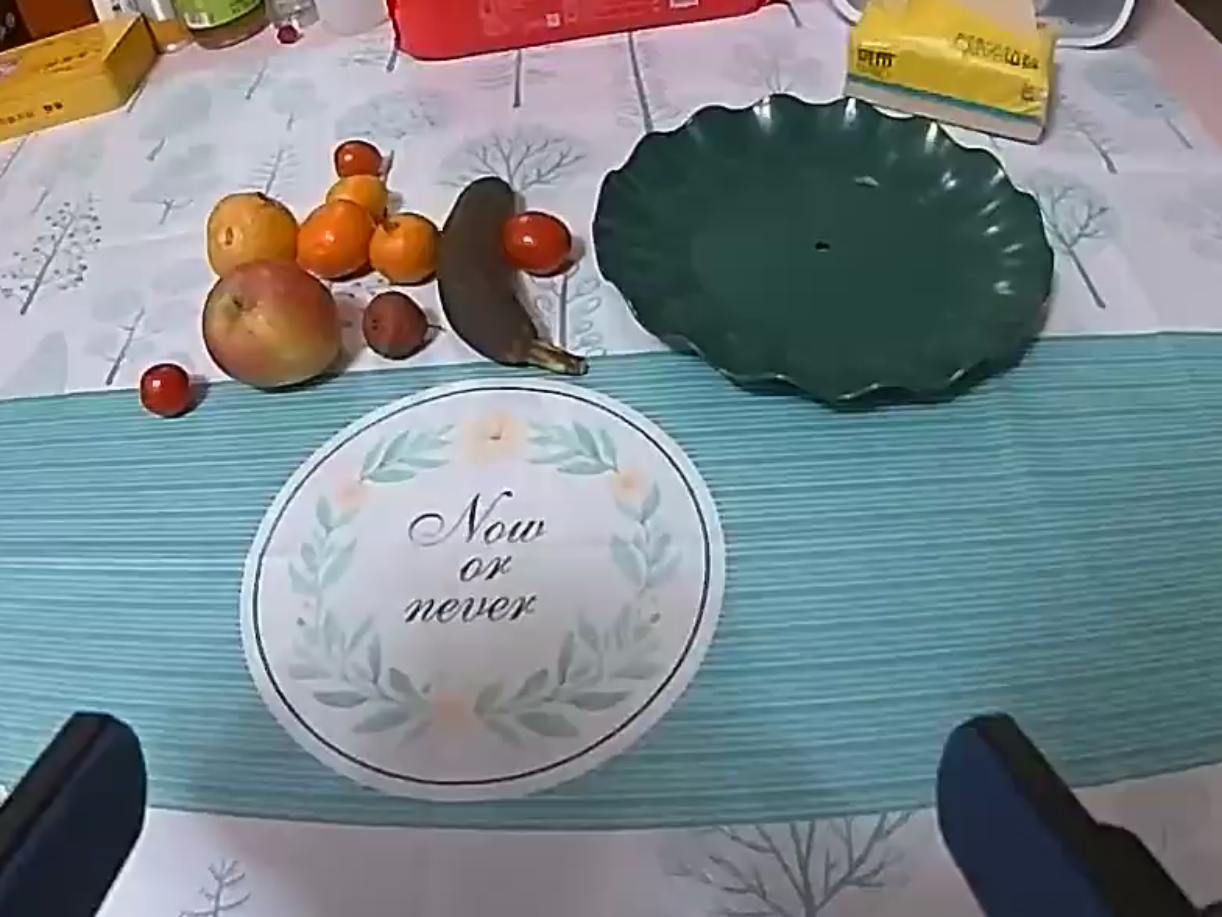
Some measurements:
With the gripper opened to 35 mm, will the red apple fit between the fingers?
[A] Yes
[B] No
[B]
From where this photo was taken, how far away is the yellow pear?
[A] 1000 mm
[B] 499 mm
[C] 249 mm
[B]
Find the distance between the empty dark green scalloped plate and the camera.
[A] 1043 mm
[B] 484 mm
[B]
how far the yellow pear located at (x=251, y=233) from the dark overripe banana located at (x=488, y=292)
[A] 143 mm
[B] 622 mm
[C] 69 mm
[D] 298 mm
[A]
